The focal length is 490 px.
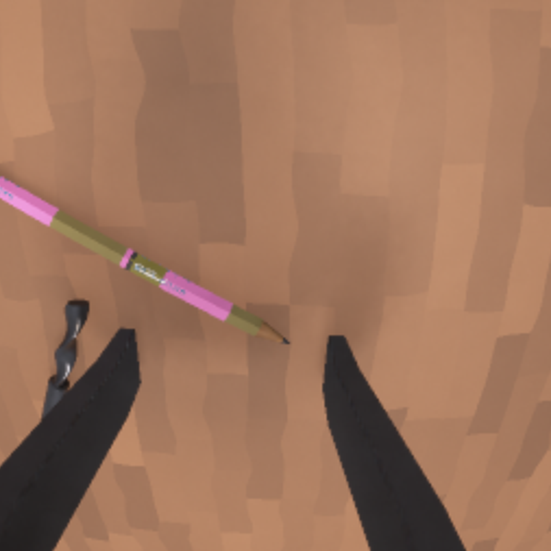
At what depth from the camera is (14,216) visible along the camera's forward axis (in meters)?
0.151

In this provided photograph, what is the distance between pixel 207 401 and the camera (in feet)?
0.600

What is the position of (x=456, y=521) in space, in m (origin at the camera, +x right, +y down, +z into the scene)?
(0.094, 0.128, 0.219)

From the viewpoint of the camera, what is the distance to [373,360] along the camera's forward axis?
173 mm

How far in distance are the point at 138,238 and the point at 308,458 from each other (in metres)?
0.115

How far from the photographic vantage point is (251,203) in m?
0.148

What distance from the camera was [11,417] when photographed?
192 mm

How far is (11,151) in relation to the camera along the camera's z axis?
0.141 metres

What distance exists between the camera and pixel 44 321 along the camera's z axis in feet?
0.554

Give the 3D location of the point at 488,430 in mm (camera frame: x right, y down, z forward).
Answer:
(92, 67, 190)

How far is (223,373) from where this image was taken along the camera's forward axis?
17.7cm

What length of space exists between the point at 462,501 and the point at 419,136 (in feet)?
0.582
